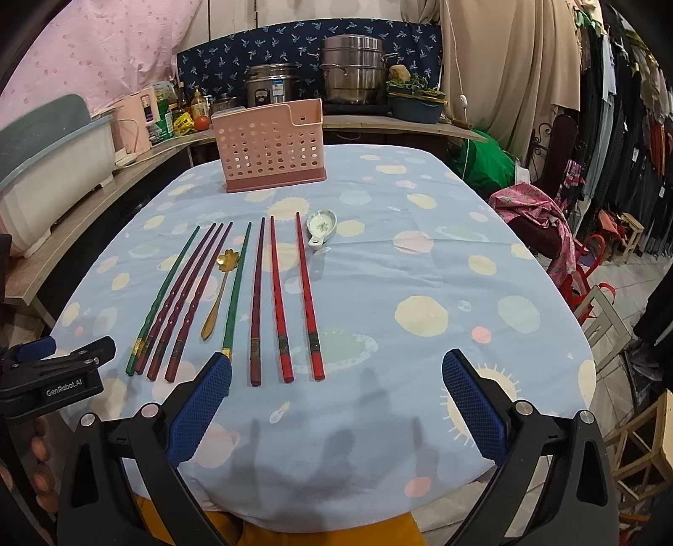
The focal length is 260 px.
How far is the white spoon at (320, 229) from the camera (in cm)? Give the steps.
Physical span ≈ 3.5 cm
Opposite edges: (307, 230), (335, 228)
Span in pixels = √((335 − 307)² + (230 − 228)²) = 28 px
Depth = focal length × physical span ÷ span in pixels = 260 × 3.5 ÷ 28 = 32.5 cm
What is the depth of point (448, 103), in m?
1.025
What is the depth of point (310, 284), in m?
0.252
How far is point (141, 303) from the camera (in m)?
0.236
